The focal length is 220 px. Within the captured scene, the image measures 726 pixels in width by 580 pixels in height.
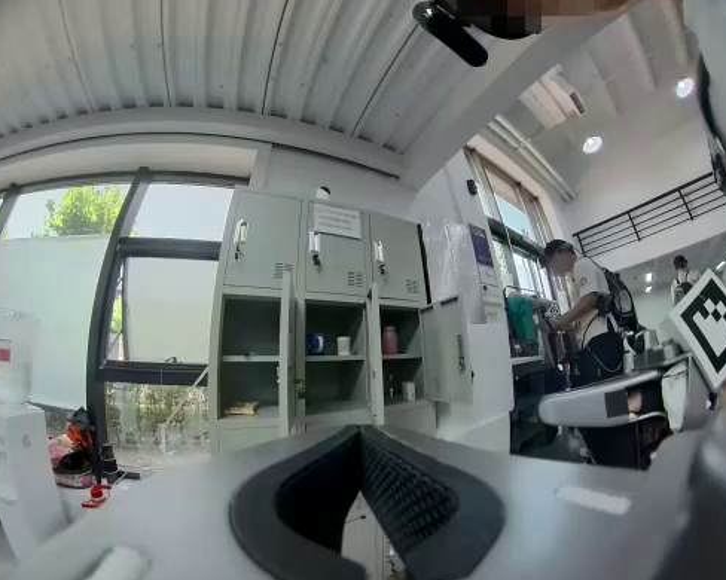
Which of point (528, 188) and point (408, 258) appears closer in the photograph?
point (408, 258)

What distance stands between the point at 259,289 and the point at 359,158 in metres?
1.557

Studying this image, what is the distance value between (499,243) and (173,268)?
13.198 ft

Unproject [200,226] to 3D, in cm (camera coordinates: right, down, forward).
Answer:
(-121.4, -50.2, 146.7)

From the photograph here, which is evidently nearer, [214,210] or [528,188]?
[214,210]

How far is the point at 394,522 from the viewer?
6.2 centimetres

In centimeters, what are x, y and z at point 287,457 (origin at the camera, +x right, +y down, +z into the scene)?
(-2.8, 6.1, 6.7)

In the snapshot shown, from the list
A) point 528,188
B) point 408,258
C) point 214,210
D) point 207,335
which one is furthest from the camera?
point 528,188

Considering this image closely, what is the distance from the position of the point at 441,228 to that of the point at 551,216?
629.2 centimetres

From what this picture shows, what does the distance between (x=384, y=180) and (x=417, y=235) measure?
40.22 inches

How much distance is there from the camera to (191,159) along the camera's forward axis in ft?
4.504

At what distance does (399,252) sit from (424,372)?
1.928 ft

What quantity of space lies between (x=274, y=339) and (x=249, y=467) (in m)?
0.956

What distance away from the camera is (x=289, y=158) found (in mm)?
1574

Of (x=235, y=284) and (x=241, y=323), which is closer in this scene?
(x=235, y=284)

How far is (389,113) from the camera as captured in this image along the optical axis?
1.585 meters

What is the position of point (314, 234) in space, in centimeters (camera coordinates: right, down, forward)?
(-20.0, -23.5, 92.4)

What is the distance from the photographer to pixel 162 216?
1356 mm

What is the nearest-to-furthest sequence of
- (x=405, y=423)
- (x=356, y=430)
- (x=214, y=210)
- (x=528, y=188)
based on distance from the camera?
1. (x=356, y=430)
2. (x=405, y=423)
3. (x=214, y=210)
4. (x=528, y=188)

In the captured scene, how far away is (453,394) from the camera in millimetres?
792

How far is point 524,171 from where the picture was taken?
468.4cm

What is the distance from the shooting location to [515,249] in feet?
11.789

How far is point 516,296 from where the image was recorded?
222.6cm
